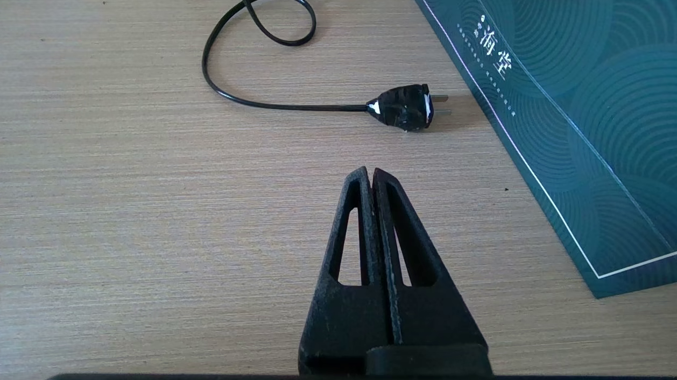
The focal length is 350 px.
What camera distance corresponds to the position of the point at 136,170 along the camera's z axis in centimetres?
24.2

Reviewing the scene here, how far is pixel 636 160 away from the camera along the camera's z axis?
0.181m

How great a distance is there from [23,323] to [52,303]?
0.016 metres

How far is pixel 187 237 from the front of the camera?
0.225 m

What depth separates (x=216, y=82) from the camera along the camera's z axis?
0.910ft

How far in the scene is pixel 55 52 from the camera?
28.2cm

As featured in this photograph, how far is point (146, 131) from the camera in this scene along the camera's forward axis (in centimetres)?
25.5

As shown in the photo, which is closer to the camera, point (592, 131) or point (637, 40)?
point (637, 40)

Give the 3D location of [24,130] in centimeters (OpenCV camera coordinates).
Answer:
(-22.8, -4.3, 25.1)

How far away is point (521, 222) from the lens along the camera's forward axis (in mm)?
245

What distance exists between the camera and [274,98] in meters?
0.274

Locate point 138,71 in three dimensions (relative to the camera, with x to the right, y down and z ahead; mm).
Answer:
(-161, -95, 277)

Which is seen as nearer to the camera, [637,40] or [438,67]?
[637,40]

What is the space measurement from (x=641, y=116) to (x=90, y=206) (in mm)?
328

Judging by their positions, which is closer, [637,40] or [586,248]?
[637,40]

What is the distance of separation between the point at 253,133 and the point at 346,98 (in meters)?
0.079

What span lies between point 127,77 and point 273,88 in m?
0.116

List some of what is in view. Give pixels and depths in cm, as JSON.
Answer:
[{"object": "dark green book", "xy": [587, 115], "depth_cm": 20.1}, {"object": "black two-pin plug", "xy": [407, 107], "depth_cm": 25.3}]
